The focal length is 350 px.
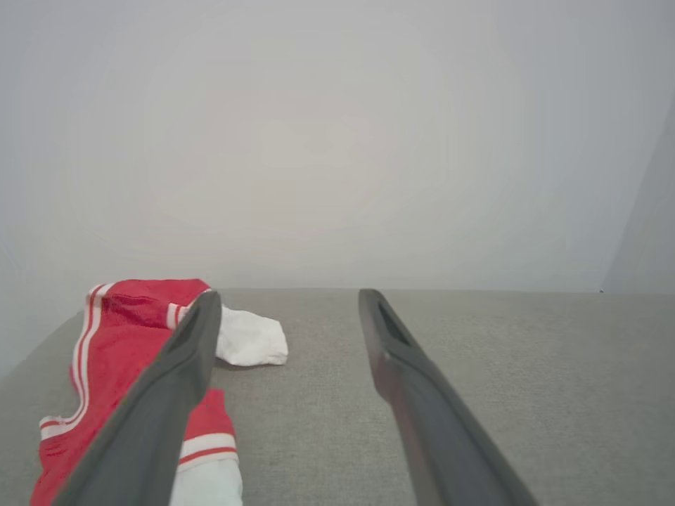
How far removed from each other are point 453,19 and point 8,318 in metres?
1.09

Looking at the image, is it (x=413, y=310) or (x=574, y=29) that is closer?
(x=413, y=310)

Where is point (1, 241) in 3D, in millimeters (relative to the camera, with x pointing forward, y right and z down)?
(609, -685, -22)

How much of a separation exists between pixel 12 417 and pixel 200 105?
1.660 feet

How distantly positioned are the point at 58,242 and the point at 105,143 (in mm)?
238

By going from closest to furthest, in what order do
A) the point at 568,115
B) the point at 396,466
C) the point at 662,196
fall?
the point at 396,466
the point at 568,115
the point at 662,196

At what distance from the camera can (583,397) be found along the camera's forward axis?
0.33m

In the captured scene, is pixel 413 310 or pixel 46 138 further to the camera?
pixel 46 138

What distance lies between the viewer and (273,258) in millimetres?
695

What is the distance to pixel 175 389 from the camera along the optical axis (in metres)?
0.07

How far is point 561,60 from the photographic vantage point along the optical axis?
24.68 inches

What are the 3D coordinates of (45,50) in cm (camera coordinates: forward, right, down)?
(49.4, -48.5, -33.9)

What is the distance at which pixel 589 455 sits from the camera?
28.1cm

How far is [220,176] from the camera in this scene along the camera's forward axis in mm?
620

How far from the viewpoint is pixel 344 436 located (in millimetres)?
281

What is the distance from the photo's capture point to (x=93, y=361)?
271 mm

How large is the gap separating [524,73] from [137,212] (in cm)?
75.2

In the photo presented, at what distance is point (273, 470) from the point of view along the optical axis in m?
0.25

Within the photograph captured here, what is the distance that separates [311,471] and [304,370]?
4.02 inches

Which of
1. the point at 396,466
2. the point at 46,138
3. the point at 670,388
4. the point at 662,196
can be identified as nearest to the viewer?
the point at 396,466

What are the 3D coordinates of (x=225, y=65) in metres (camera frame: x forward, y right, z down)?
(0.548, -0.187, -0.314)

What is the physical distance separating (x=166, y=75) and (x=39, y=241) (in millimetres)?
429

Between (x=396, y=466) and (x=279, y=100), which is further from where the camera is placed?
(x=279, y=100)
